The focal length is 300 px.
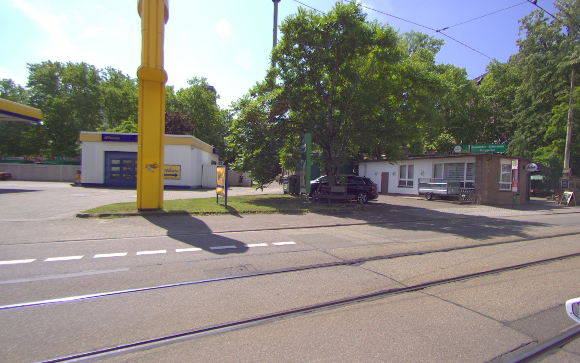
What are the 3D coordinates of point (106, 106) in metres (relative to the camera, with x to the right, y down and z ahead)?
(-28.65, -11.47, 45.97)

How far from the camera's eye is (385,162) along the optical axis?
2829 centimetres

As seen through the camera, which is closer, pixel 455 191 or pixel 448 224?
pixel 448 224

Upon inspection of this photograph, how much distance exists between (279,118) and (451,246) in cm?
1110

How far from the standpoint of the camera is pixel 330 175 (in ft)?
53.2

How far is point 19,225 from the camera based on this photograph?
8.06 metres

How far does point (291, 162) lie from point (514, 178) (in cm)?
1485

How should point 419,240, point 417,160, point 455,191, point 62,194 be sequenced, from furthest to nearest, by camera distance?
1. point 417,160
2. point 455,191
3. point 62,194
4. point 419,240

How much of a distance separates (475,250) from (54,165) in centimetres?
4582

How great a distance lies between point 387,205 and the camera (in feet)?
51.9

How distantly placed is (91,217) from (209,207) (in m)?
3.74

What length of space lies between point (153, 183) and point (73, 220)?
8.68ft

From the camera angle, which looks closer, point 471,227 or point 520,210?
point 471,227

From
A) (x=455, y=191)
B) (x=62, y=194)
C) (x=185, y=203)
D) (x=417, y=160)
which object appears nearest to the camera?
(x=185, y=203)

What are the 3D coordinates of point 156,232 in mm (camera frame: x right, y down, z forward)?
(-3602, 1243, 7907)

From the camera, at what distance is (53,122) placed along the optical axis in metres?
44.9

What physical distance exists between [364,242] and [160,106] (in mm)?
8539

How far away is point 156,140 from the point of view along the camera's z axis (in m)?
10.8

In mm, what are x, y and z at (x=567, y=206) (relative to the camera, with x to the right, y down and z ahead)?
(18958, 1508, 20518)

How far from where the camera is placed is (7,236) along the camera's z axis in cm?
690

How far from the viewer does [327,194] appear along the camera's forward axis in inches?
599

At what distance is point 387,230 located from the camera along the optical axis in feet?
29.7

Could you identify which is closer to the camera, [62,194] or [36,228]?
[36,228]
